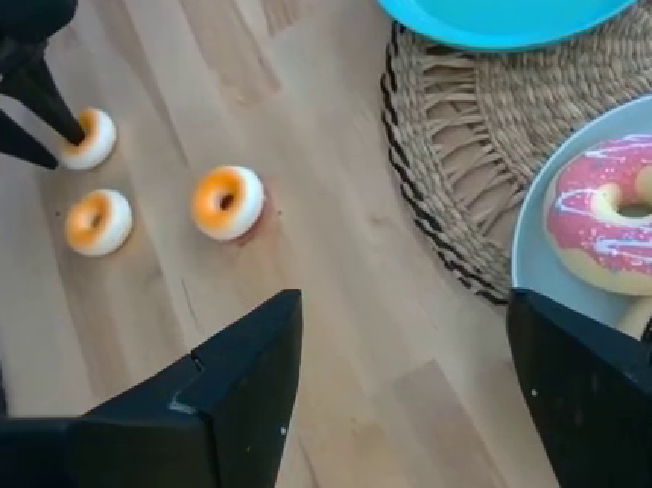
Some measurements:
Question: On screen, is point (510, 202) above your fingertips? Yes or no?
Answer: yes

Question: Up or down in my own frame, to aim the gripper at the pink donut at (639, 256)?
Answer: down

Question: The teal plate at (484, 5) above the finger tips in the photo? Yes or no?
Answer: yes

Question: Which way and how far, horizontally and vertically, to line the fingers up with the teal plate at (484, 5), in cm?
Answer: right 6.4 cm, then up 8.1 cm

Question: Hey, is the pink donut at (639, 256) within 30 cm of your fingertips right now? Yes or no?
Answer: yes

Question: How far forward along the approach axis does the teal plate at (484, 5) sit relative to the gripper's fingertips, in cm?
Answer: approx. 25.4 cm

